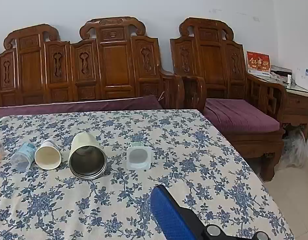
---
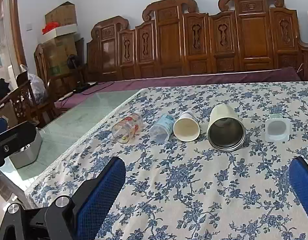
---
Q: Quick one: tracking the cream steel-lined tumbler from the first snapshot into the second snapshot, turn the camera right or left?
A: right
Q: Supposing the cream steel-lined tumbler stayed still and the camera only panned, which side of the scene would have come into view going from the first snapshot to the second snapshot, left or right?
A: left
